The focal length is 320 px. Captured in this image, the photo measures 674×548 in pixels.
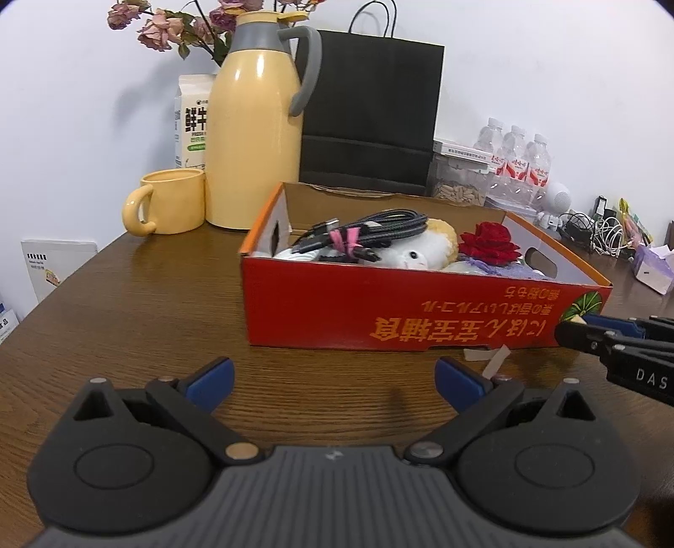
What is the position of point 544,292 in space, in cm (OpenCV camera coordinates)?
(16.3, 0.8, 20.6)

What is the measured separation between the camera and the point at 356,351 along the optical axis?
0.743ft

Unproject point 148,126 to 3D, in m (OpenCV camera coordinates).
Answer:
(-0.427, -0.356, 0.564)

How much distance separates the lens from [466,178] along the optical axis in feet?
1.682

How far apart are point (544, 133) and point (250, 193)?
2.228 feet

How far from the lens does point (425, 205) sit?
1.320ft

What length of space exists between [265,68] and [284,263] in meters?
0.303

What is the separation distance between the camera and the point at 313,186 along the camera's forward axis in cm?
38.4

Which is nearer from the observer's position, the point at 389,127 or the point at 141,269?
the point at 141,269

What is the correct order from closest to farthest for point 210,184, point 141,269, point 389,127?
point 141,269, point 210,184, point 389,127

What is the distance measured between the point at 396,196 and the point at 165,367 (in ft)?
1.087

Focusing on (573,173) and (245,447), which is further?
(573,173)

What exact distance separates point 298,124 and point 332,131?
12.6cm

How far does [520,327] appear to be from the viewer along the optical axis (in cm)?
22.3

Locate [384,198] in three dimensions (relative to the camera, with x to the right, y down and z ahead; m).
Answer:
(0.064, -0.108, 0.396)

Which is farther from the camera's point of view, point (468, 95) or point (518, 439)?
point (468, 95)

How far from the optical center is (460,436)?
64mm

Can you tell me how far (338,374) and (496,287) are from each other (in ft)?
0.411

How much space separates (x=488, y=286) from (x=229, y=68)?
15.46 inches

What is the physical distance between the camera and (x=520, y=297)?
0.679ft

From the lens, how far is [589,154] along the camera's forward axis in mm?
577

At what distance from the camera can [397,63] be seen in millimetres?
433

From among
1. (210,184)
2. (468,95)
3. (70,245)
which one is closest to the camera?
(210,184)
